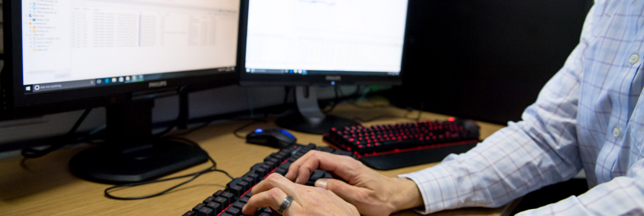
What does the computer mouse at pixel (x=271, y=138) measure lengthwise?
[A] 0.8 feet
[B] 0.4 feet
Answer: B
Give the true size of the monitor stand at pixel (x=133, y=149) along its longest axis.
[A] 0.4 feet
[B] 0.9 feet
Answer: B
